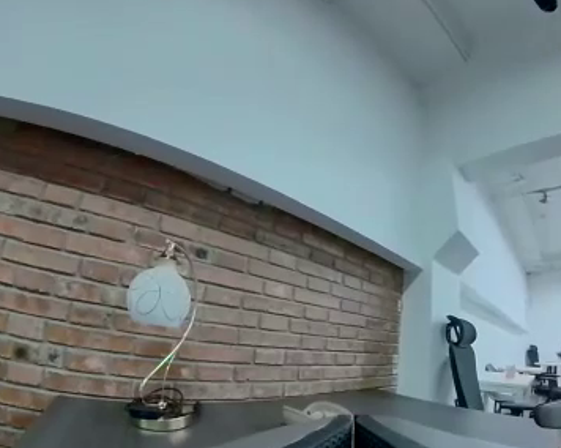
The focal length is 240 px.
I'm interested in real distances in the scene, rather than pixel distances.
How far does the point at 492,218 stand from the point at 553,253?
109.93 inches

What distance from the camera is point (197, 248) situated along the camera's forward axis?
2.509ft

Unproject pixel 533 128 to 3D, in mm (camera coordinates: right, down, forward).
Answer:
(1412, -720, 947)

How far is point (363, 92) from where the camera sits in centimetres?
132.0

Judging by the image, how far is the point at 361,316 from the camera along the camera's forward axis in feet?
3.270

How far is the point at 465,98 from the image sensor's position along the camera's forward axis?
4.827 ft

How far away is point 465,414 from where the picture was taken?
1.496 ft

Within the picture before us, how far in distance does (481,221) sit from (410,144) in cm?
168.9

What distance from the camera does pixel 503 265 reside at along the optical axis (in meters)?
2.407

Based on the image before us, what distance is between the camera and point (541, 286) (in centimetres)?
322.5

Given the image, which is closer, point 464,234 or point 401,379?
point 401,379

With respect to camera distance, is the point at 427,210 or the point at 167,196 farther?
the point at 427,210

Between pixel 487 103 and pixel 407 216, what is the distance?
1140mm

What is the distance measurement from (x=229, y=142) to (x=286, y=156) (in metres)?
0.202

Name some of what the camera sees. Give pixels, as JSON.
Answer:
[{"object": "case", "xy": [311, 410]}]

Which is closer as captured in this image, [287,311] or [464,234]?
[287,311]

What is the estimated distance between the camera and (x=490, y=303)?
1.788 m

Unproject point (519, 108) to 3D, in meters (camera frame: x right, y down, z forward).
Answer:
(1.428, -0.903, 1.066)
